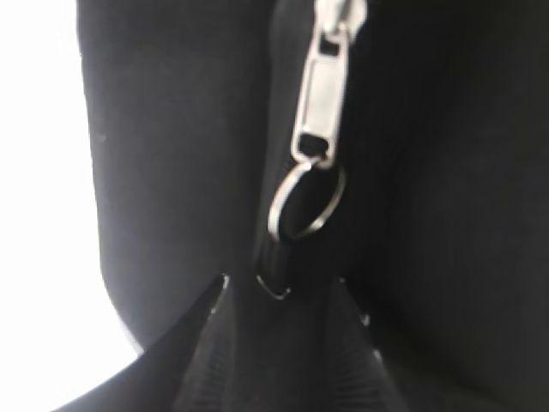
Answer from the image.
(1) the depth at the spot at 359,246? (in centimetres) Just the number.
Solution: 11.8
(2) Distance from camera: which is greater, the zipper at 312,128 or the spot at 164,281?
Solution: spot at 164,281
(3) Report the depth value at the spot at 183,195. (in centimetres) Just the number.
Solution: 12.8
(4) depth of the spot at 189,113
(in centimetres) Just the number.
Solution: 12.2
